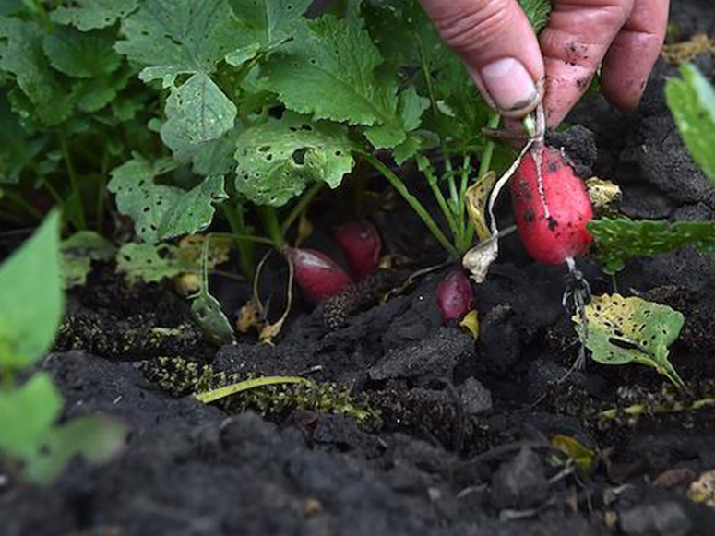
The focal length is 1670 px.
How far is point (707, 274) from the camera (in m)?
0.637
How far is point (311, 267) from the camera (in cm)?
68.1
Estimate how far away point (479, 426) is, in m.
0.573
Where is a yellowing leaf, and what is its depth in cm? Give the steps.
Location: (631, 332)
Edge pixels: (576, 314), (669, 345)
Span in pixels = sqrt((669 - 576)^2 + (345 - 314)^2) = 98 px
Real span: about 3.5 cm
Depth = focal length * real span / span in pixels = 1670 * 3.5 / 98 = 59.6 cm
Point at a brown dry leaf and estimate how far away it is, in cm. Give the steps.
Location: (479, 204)
Edge pixels: (477, 240), (485, 174)
Span in pixels = sqrt((485 - 477)^2 + (240 - 174)^2) = 66 px
Real span: about 2.5 cm
Depth = focal length * real span / span in pixels = 1670 * 2.5 / 66 = 63.3 cm
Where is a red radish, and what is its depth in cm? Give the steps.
Location: (551, 208)
Edge pixels: (538, 146), (562, 263)
Span in pixels = sqrt((562 - 538)^2 + (263 - 146)^2) = 119 px
Real span: about 4.4 cm
Depth = focal length * real span / span in pixels = 1670 * 4.4 / 119 = 61.7 cm
